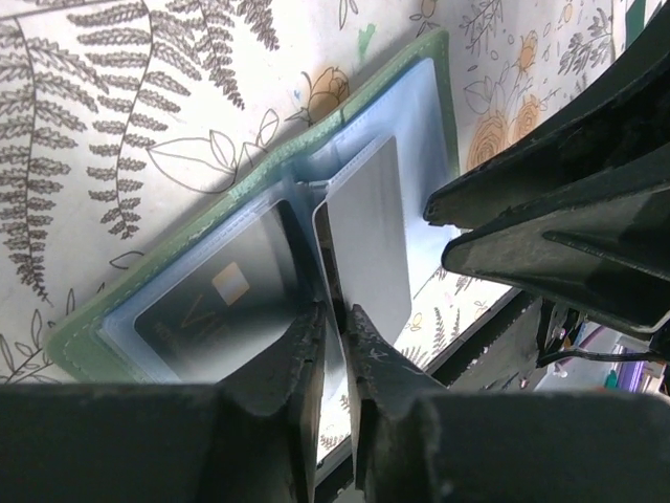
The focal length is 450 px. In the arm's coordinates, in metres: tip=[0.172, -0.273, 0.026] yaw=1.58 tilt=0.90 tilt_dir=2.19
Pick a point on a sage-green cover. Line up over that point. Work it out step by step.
Sage-green cover: pixel (84, 355)
Spot straight below the gripper: (300, 296)
Gap right in the picture ≈ -0.070 m
Gap up in the picture ≈ 0.010 m (as if seen from straight overhead; perspective puts the point's pixel below the landing spot)
Picture right, in the arm's axes = (cos(yaw), sin(yaw)) = (cos(1.58), sin(1.58)) = (-0.009, 1.000)
Picture up, in the arm's axes = (-sin(yaw), cos(yaw)) = (-1.000, -0.009)
Move = gap right * picture right + gap up * picture up = -0.070 * (-0.009, 1.000) + 0.010 * (-1.000, -0.009) = (-0.009, -0.070) m
New position = tip + move = (0.172, -0.273) + (-0.009, -0.070) = (0.163, -0.343) m
Distance to move = sqrt((-0.009)^2 + (-0.070)^2) = 0.071 m
Lined up to begin with (within 0.02 m)? 0.071 >= 0.02, so no
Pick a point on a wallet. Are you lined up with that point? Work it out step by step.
Wallet: pixel (314, 233)
Spot straight below the gripper: (300, 296)
Gap right in the picture ≈ 0.001 m
Gap up in the picture ≈ 0.025 m
Picture right, in the arm's axes = (cos(yaw), sin(yaw)) = (cos(1.58), sin(1.58)) = (-0.009, 1.000)
Picture up, in the arm's axes = (-sin(yaw), cos(yaw)) = (-1.000, -0.009)
Move = gap right * picture right + gap up * picture up = 0.001 * (-0.009, 1.000) + 0.025 * (-1.000, -0.009) = (-0.025, 0.001) m
New position = tip + move = (0.172, -0.273) + (-0.025, 0.001) = (0.147, -0.272) m
Distance to move = sqrt((-0.025)^2 + 0.001^2) = 0.025 m
Lined up (within 0.02 m)? 0.025 >= 0.02, so no
